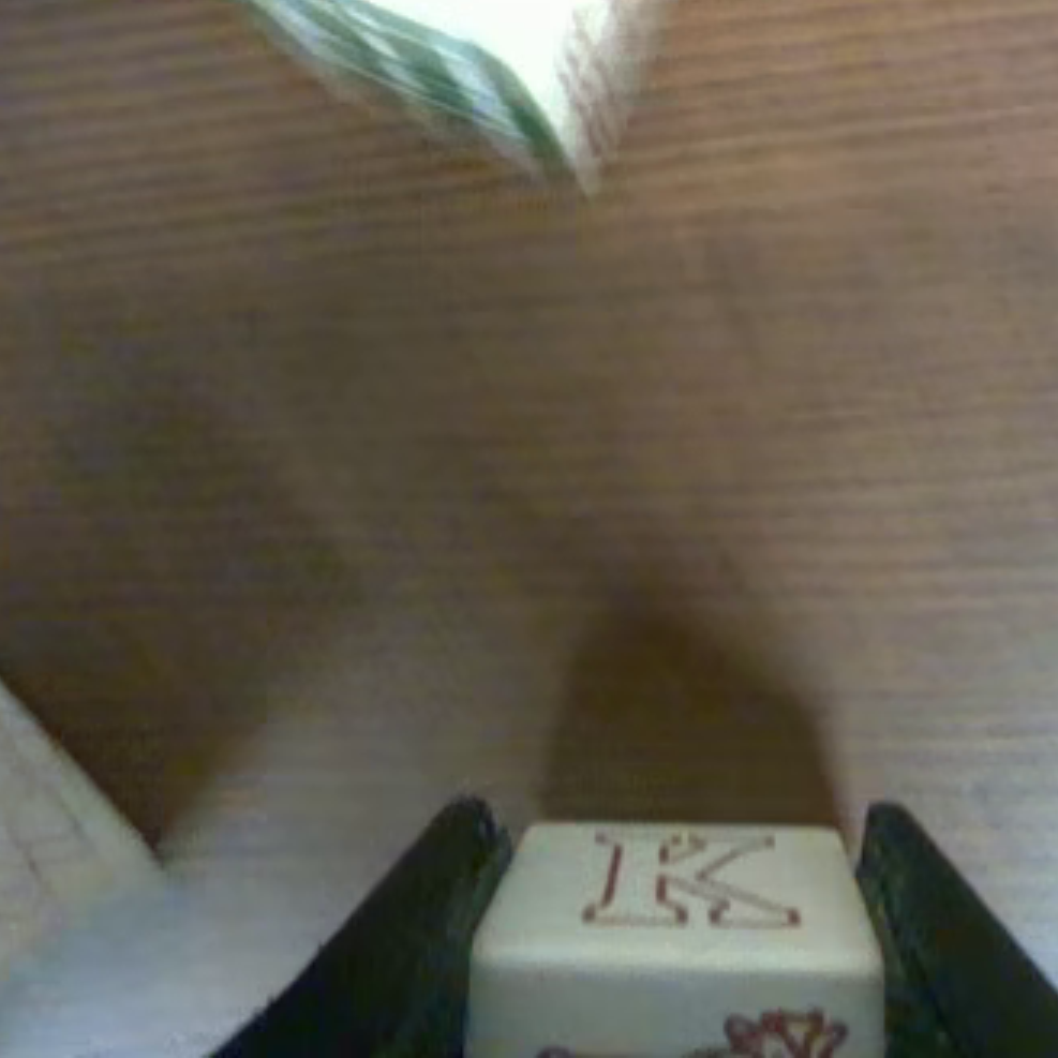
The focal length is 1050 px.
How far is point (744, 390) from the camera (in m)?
0.105
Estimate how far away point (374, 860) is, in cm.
10.9
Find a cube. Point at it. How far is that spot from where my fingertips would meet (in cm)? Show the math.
Where the fingertips would meet: at (667, 859), depth ≈ 9.5 cm
Cube: at (673, 934), depth ≈ 7.7 cm
Forward = object depth − fingertip depth = 7.7 − 9.5 = -1.8 cm
Right of the fingertips ≈ 0.1 cm
Down from the fingertips ≈ -0.1 cm
Total distance = √(forward² + right² + down²) = √((-1.8)² + 0.1² + (-0.1)²) = 1.8 cm
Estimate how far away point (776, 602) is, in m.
0.105
